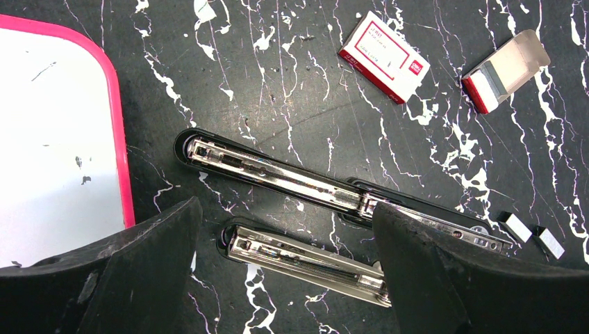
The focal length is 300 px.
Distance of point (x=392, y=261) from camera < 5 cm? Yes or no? no
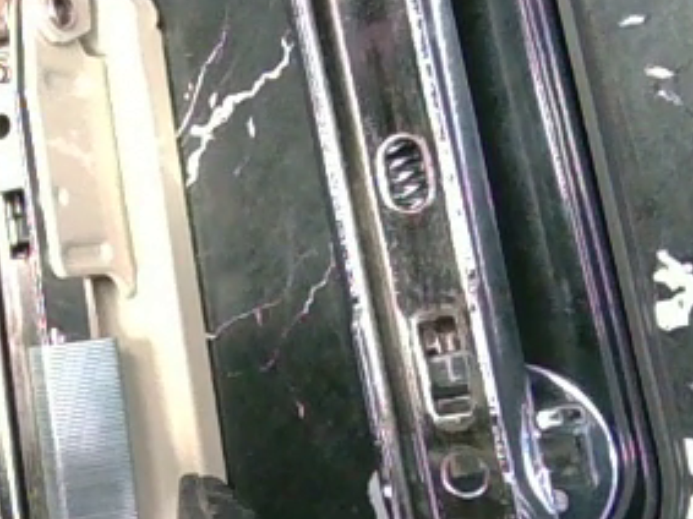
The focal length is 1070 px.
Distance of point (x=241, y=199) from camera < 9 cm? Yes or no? no
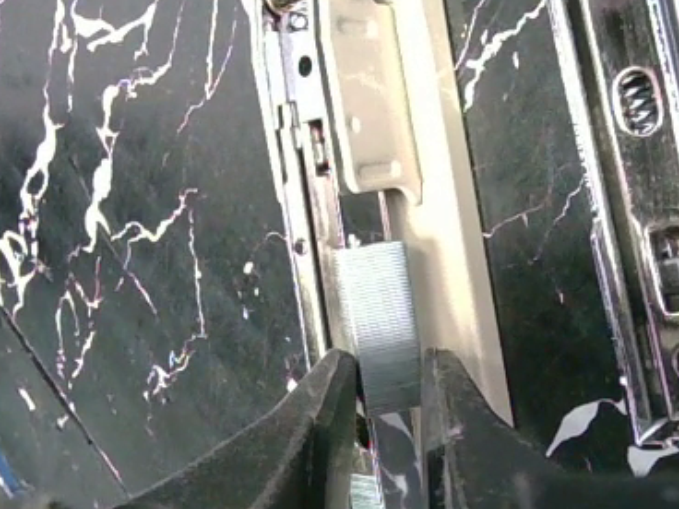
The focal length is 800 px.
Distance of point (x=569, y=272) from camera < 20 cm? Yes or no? yes
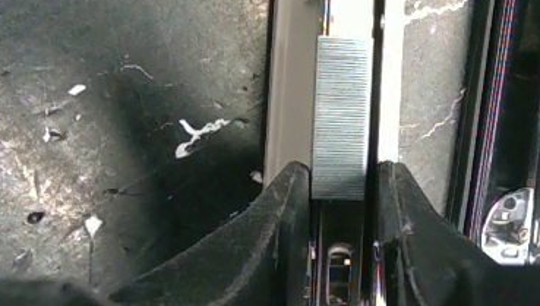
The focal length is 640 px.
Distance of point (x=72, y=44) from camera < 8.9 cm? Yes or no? no
